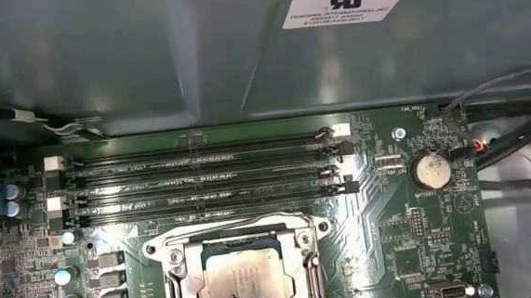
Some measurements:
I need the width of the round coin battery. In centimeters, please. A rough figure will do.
2

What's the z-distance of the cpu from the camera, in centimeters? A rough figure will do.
19

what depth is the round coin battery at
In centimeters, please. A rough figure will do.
21

